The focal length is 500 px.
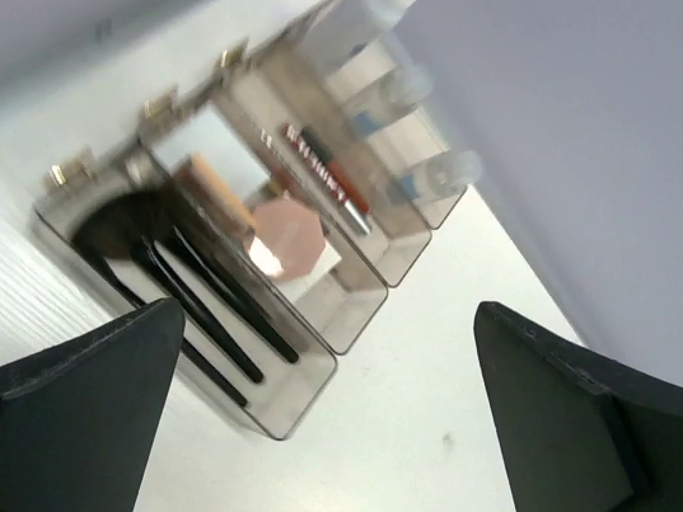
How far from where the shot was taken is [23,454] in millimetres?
78

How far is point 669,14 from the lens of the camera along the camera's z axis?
1.336ft

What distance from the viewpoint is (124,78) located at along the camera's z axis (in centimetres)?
40.2

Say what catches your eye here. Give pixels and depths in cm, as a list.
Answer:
- organizer (316,379): 44.8 cm
- red lip tube (324,169): 47.8 cm
- tan compact (214,183): 34.0 cm
- pink compact (286,236): 38.6 cm

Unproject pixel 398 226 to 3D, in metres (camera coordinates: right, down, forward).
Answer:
(0.057, -0.029, 0.491)

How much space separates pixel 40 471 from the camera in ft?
0.270

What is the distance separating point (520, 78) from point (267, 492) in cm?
47.4

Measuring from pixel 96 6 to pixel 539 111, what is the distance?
43.6 cm

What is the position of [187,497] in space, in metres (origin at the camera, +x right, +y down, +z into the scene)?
(-0.115, 0.181, 0.371)

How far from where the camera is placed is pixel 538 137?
56.2 centimetres

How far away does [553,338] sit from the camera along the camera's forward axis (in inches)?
4.26

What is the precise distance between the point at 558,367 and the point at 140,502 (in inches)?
13.98

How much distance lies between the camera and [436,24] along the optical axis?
1.776 feet

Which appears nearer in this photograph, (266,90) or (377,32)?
(377,32)

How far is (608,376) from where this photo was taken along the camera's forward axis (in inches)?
3.40

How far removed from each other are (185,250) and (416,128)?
0.310 metres

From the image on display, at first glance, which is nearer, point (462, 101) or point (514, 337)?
point (514, 337)

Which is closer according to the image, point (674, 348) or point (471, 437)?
point (471, 437)
